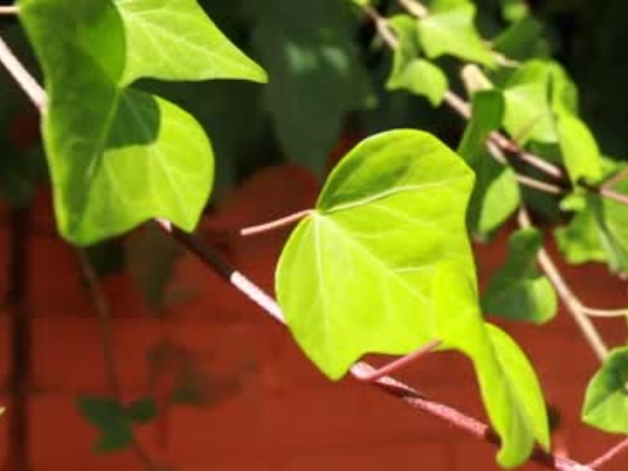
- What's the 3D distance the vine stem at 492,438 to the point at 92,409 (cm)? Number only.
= 24.5
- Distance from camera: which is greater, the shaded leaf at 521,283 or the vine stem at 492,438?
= shaded leaf
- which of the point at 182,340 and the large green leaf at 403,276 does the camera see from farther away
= point at 182,340
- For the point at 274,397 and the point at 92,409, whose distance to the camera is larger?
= point at 274,397
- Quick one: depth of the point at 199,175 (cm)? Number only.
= 32.6
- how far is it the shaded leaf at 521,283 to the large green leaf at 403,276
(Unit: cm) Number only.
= 16.7
